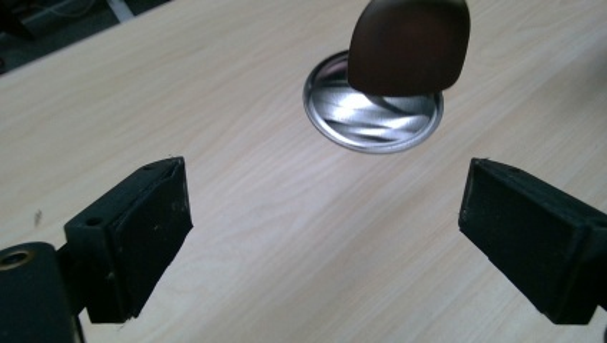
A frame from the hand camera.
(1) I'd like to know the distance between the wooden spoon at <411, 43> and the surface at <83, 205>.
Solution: About 31 cm
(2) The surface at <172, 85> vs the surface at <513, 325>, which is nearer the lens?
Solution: The surface at <513, 325>
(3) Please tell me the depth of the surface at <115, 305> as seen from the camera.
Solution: About 7 cm
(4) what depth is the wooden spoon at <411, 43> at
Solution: About 20 cm
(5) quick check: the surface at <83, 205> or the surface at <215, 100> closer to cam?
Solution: The surface at <83, 205>
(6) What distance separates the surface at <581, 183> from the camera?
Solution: About 28 cm
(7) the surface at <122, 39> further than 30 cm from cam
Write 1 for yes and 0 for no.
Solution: 1
